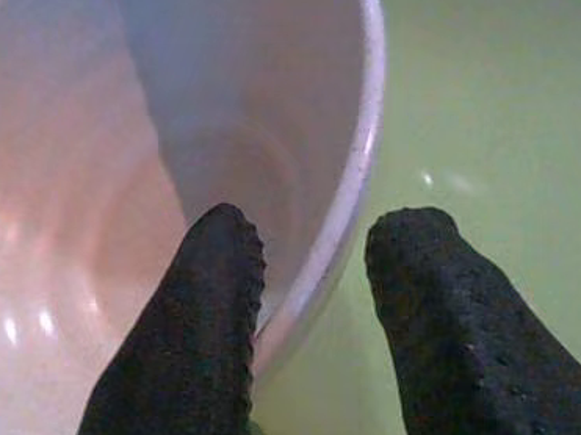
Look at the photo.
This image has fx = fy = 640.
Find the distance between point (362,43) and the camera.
Roughly 0.106 metres from the viewpoint.

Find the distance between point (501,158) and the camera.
Roughly 0.161 metres from the viewpoint.

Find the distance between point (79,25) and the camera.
Roughly 0.176 metres from the viewpoint.

